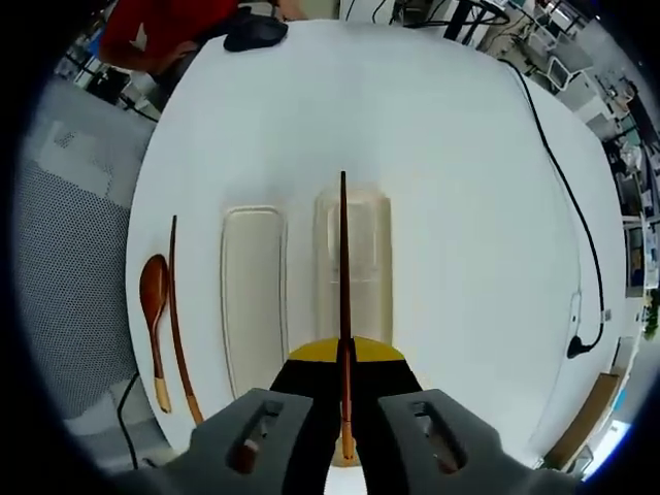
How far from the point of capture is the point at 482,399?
0.149m

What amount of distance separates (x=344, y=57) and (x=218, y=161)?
0.196 meters

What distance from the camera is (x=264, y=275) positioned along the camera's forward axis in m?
0.159

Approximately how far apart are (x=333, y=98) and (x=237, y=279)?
0.631ft

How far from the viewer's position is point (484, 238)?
0.172m

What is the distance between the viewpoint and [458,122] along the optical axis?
0.626 ft

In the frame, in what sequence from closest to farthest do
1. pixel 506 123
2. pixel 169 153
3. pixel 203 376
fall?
pixel 203 376 < pixel 169 153 < pixel 506 123

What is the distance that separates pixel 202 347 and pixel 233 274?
7.6 cm

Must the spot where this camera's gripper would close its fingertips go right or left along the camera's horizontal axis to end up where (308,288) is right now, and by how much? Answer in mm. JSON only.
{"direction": "left", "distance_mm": 35}

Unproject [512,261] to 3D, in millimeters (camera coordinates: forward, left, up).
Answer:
(171, -173, -20)

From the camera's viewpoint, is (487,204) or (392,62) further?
(392,62)

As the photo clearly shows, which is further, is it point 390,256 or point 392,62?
point 392,62

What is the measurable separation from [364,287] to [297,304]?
0.052 metres

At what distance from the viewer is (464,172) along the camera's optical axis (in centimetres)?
18.1

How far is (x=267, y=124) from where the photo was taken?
0.179 meters

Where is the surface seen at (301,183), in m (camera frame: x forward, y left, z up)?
(0.171, 0.032, 0.048)

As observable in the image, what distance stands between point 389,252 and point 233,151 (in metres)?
0.166

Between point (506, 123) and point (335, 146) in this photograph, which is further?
point (506, 123)

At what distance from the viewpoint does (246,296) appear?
15.6cm

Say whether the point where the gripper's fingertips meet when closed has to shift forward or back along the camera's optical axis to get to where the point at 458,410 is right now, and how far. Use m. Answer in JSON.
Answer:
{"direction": "back", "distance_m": 0.082}

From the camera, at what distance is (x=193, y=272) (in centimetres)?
15.6

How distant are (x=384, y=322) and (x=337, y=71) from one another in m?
0.260

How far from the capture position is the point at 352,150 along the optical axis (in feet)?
0.583

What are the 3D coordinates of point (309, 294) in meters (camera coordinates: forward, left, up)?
(0.159, 0.023, -0.040)

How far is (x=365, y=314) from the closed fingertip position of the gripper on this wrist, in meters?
0.023

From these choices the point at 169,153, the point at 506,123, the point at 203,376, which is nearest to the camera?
the point at 203,376

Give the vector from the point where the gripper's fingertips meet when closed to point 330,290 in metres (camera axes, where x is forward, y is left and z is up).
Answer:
(0.031, 0.019, 0.019)
